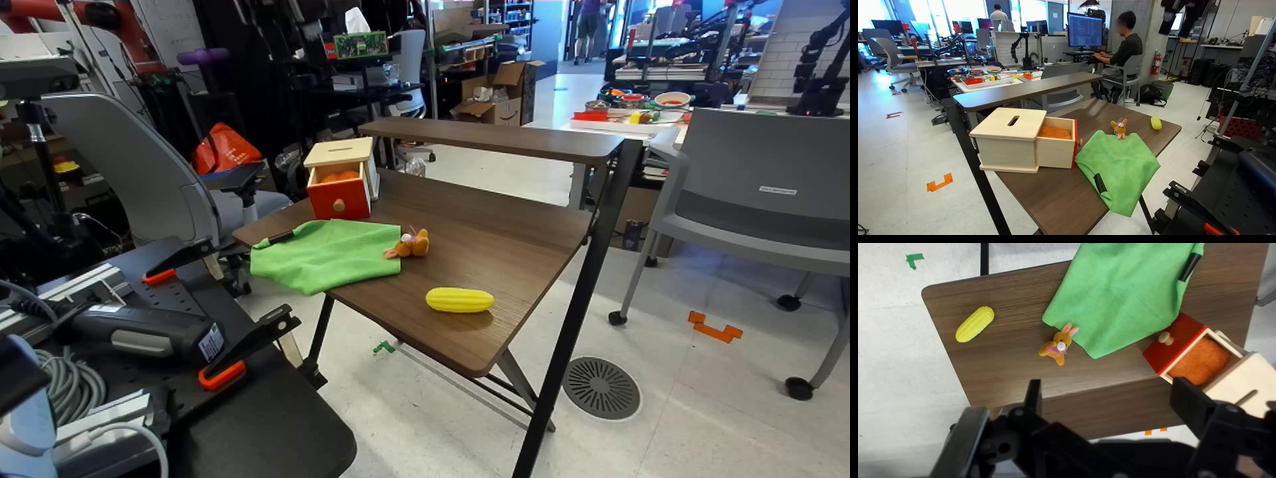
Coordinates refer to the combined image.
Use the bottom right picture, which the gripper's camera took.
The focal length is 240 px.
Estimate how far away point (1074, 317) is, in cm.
46.3
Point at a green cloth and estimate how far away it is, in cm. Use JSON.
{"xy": [1119, 295], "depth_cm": 44.0}
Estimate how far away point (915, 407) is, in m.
1.415
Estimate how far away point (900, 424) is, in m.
1.475
